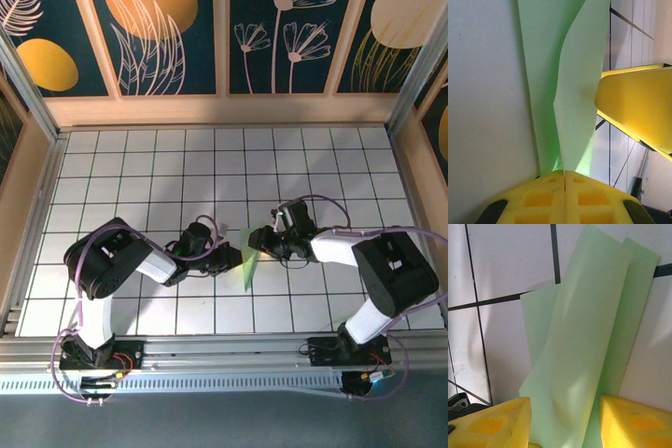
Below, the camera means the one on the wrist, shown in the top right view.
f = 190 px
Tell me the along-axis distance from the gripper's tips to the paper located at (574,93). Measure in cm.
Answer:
Roughly 3 cm ahead of the tips.
